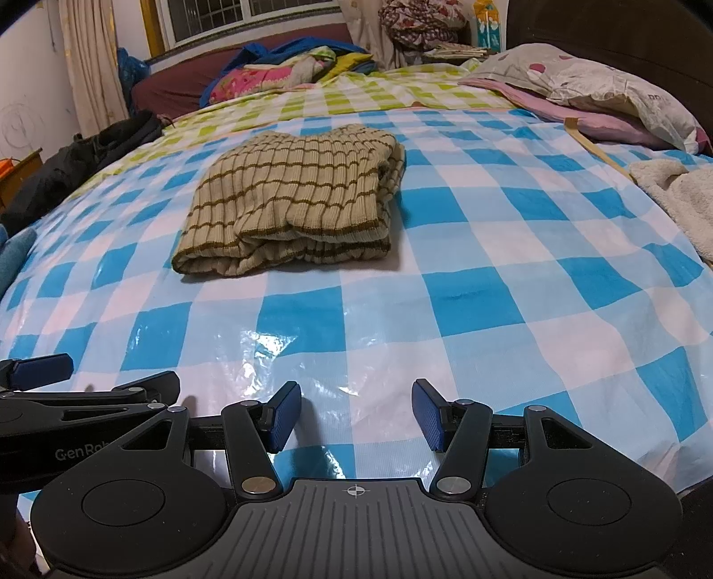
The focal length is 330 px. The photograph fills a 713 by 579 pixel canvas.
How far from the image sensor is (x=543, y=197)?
0.291 m

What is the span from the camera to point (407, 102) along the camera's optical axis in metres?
0.644

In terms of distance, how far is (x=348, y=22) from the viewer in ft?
5.084

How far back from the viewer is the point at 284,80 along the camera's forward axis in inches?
56.03

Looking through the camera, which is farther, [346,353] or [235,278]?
[235,278]

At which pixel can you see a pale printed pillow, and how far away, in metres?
(593, 85), 0.413 metres

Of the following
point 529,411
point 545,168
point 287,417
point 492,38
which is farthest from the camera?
point 492,38

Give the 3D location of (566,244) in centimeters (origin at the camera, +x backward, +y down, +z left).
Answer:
(-23.8, -5.3, -17.8)

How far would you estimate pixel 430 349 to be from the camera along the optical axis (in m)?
0.183

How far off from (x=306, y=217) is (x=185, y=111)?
7.523 ft

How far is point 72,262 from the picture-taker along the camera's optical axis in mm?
306

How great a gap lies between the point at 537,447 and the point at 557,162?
0.437 metres

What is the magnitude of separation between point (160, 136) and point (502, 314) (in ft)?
3.765

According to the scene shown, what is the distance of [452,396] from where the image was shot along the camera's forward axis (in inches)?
6.29

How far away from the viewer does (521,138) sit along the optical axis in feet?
1.362

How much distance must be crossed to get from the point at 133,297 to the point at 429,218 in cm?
26.8

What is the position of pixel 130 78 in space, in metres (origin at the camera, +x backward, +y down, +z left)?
(-1.558, -1.668, 1.647)

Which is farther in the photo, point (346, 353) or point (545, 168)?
point (545, 168)
